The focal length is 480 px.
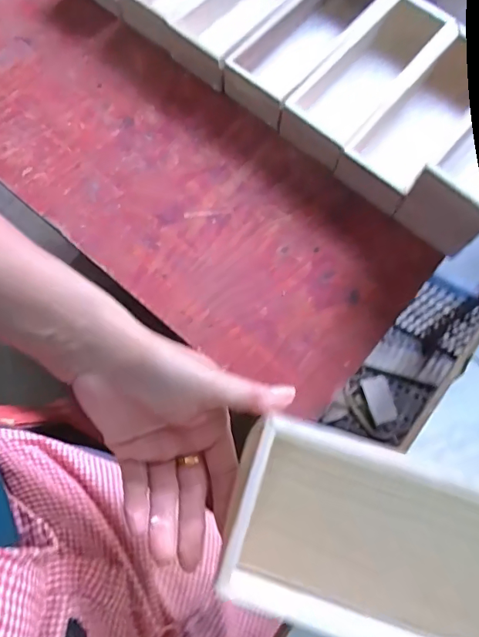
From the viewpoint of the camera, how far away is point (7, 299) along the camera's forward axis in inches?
11.30

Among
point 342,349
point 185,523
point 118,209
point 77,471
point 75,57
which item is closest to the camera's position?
point 185,523

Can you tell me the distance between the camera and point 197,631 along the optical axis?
1.279 feet

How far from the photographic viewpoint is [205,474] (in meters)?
0.328

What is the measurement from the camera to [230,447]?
0.330 metres

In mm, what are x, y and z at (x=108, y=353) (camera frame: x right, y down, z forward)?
(-78, 21, 287)

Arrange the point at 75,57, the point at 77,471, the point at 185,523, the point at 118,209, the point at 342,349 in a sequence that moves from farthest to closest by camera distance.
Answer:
the point at 75,57 → the point at 118,209 → the point at 342,349 → the point at 77,471 → the point at 185,523

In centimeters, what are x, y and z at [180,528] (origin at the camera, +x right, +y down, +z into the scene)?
(-3.7, 13.2, 30.5)

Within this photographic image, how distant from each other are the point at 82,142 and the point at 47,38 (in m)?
0.217

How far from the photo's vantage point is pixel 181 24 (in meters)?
0.717

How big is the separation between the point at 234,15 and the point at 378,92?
26.8 cm

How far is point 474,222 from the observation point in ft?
1.905

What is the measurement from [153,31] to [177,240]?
34.8cm

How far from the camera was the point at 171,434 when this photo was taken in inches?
12.97

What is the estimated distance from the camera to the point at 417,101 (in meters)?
0.701

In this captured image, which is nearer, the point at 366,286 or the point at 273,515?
the point at 273,515

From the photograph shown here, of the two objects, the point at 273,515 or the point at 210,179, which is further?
the point at 210,179

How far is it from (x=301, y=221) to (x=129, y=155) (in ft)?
0.866

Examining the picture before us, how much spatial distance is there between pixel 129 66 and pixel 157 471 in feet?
2.190

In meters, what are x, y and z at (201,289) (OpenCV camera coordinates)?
(-0.050, -0.039, 0.635)

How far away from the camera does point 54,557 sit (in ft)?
1.036

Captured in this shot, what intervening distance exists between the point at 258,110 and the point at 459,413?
21.83 inches

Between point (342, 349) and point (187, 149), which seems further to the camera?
point (187, 149)
